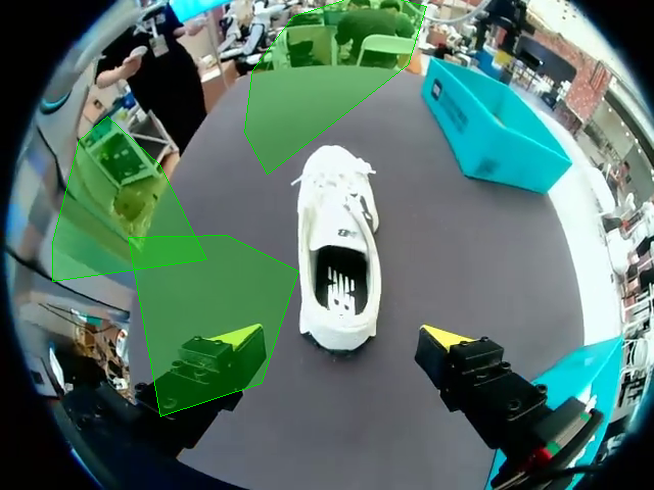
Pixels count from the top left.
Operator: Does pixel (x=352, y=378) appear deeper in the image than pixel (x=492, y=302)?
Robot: No.
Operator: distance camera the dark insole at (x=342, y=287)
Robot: Close to 24.0 centimetres.
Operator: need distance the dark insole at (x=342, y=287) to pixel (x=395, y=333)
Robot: About 9.4 centimetres apart.
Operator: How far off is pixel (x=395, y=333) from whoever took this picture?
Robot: 25.4 centimetres from the camera.
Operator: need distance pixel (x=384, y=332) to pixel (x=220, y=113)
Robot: Roughly 67.4 centimetres.
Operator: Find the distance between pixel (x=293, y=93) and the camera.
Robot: Its depth is about 48.1 centimetres.
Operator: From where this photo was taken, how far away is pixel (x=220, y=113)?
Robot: About 45.4 centimetres.
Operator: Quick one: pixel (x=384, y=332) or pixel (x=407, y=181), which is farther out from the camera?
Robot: That's pixel (x=407, y=181).
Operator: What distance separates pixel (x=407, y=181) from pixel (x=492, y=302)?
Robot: Estimated: 24.9 centimetres.
